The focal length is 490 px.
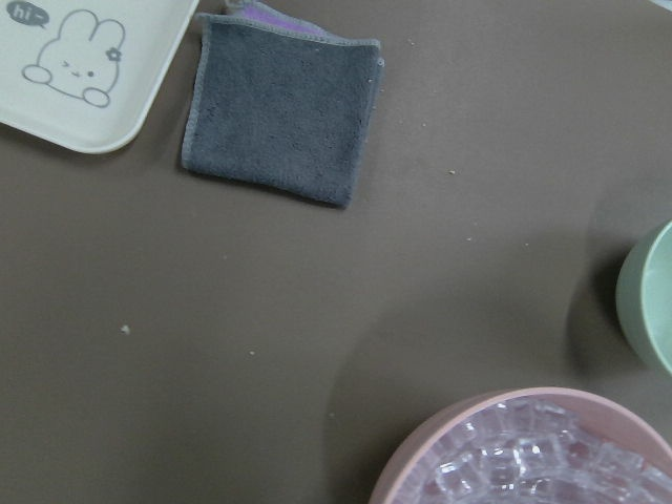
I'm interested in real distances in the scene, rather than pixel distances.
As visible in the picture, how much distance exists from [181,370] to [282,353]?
68 mm

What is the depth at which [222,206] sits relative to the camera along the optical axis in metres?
0.340

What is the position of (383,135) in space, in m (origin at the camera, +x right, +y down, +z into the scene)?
(0.035, -0.086, 0.365)

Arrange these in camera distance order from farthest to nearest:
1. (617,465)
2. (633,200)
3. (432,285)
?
(633,200), (432,285), (617,465)

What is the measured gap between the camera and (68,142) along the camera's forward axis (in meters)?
0.321

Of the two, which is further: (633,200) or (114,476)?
(633,200)

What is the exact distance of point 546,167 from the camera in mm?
383

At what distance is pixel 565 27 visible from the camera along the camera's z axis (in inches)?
15.77

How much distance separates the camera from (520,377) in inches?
14.19

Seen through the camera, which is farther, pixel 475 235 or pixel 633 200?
pixel 633 200

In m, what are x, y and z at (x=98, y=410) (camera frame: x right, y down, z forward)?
(-0.154, 0.103, 0.313)

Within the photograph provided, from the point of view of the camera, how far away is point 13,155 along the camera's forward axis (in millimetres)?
322

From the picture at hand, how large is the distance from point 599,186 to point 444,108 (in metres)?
0.140

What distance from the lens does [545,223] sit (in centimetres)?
37.8

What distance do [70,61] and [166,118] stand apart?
2.91 inches

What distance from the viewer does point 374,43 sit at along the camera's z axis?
0.356m

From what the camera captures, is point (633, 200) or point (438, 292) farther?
point (633, 200)

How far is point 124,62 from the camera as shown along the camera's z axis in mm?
339

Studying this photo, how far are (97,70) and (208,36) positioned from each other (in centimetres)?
8.0

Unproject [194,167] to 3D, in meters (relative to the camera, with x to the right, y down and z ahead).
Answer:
(-0.097, -0.056, 0.331)

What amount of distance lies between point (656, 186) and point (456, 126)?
177mm

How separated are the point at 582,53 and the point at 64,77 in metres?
0.398

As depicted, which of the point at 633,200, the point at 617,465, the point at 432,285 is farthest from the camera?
the point at 633,200
